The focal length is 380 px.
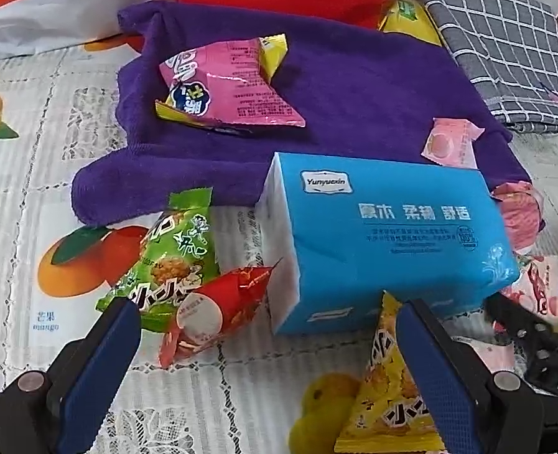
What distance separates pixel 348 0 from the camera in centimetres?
34.3

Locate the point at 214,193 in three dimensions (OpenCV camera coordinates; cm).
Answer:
(-4.0, -2.0, 23.5)

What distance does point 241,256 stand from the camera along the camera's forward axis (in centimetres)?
23.2

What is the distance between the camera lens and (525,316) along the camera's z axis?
0.20 meters

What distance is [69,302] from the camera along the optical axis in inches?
7.44

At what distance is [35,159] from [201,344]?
0.608ft

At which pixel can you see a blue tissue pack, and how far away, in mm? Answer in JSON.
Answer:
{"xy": [387, 236], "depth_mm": 191}

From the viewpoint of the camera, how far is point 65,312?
185 mm

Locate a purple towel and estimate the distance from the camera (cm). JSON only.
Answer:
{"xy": [337, 79], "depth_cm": 34.9}

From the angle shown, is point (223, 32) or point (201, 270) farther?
point (223, 32)

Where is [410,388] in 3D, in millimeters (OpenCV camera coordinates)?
(62, 77, 162)

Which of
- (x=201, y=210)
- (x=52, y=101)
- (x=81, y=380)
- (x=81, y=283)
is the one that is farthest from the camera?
(x=52, y=101)

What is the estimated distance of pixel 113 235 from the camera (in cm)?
21.6

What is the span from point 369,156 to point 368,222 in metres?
0.13

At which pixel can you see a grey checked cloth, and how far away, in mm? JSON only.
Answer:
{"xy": [505, 55], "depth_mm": 420}

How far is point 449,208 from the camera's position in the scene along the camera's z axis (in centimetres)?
21.2

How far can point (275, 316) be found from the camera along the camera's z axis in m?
0.20

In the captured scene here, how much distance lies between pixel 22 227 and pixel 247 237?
147 millimetres

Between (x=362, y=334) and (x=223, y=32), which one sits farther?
(x=223, y=32)

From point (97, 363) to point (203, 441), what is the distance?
0.12 meters
